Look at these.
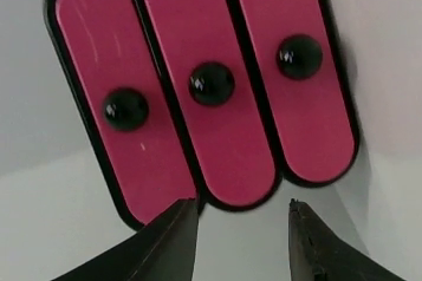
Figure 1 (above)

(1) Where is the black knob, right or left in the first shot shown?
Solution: right
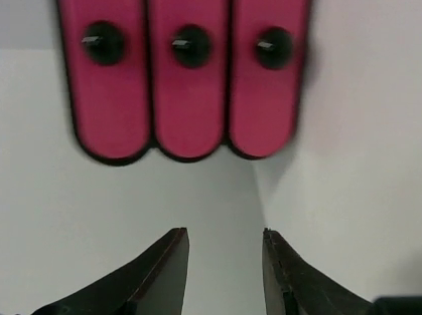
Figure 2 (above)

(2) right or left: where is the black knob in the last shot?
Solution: left
